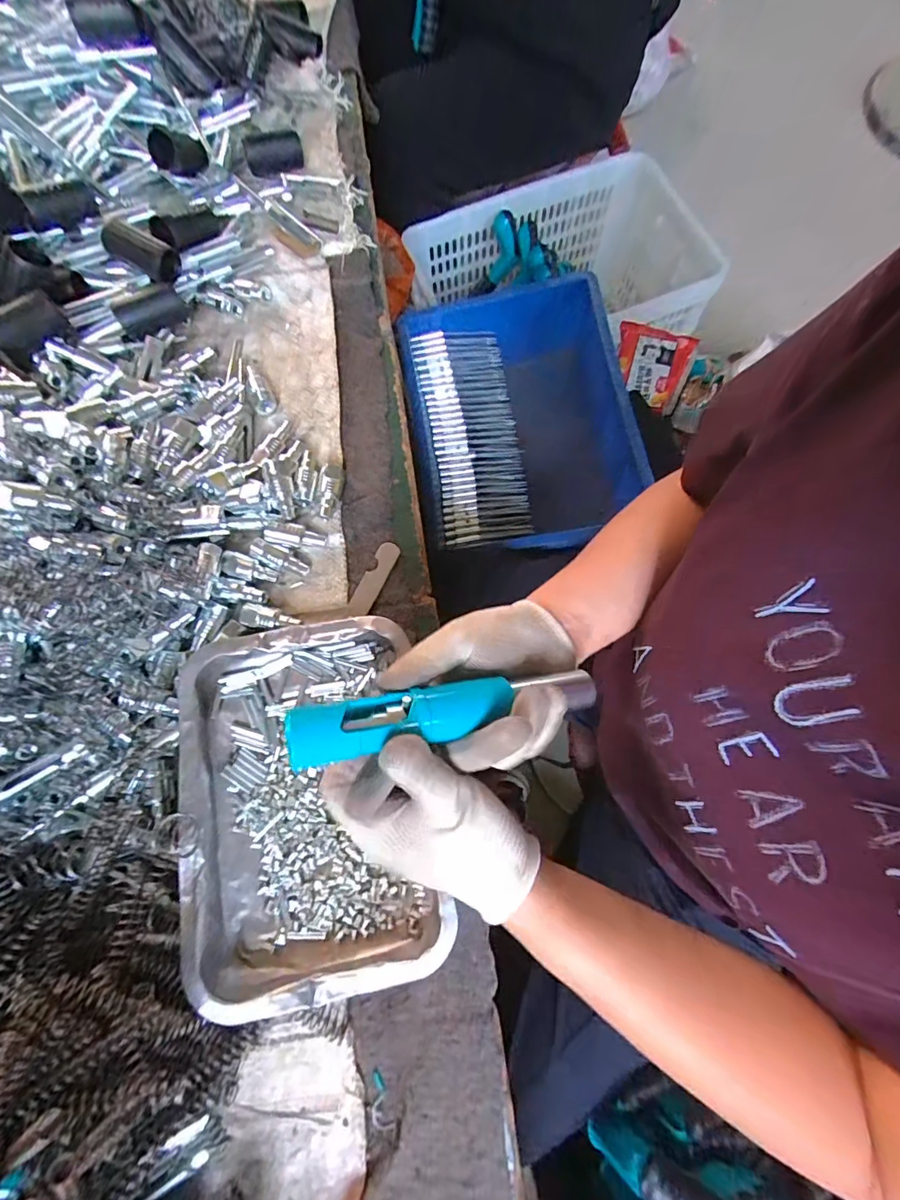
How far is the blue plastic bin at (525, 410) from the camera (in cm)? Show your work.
Opposite edges: (494, 292), (551, 549)
True size ≈ 39.1 cm
Size in the image = √((551 − 494)² + (549 − 292)²) = 263 px
Focal length ≈ 480 px
Depth = focal length × true size ÷ size in the image = 480 × 39.1 ÷ 263 = 71.4 cm
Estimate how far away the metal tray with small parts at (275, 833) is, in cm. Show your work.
Opposite edges: (318, 621), (318, 1007)
True size ≈ 29.3 cm
Size in the image = 1007 − 621 = 386 px
Depth = focal length × true size ÷ size in the image = 480 × 29.3 ÷ 386 = 36.4 cm
